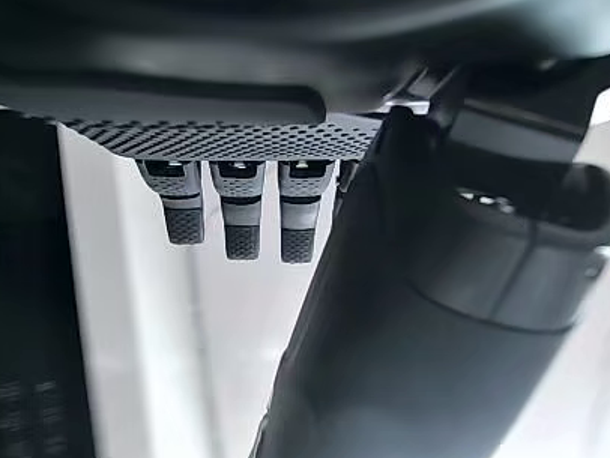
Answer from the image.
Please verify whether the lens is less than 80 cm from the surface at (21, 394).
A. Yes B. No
A
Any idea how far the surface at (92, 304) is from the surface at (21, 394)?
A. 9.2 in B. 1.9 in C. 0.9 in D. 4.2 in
D
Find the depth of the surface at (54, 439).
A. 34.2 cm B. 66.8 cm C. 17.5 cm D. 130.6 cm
A
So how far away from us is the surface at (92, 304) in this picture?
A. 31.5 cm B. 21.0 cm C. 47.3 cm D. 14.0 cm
A
